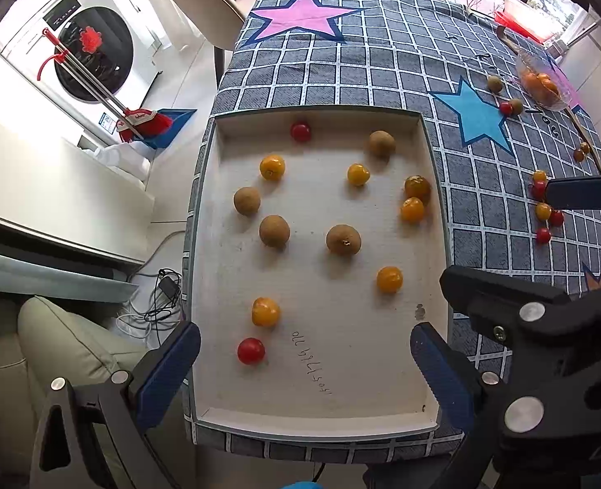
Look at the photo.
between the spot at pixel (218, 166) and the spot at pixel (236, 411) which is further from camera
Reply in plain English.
Comparing the spot at pixel (218, 166) with the spot at pixel (236, 411), the object at greater depth is the spot at pixel (218, 166).
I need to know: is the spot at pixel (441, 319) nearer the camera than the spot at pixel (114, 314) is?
yes
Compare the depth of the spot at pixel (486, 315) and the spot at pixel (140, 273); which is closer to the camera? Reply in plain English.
The spot at pixel (486, 315) and the spot at pixel (140, 273) differ in depth, and the closer of them is the spot at pixel (486, 315).
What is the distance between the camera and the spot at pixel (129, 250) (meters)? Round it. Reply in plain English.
The estimated depth of the spot at pixel (129, 250) from the camera is 0.76 metres.
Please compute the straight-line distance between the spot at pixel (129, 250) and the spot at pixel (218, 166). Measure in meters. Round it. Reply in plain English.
The distance of the spot at pixel (129, 250) from the spot at pixel (218, 166) is about 0.75 metres.
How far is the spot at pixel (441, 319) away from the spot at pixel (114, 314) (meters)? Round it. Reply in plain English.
The real-world distance between the spot at pixel (441, 319) and the spot at pixel (114, 314) is approximately 1.10 metres.
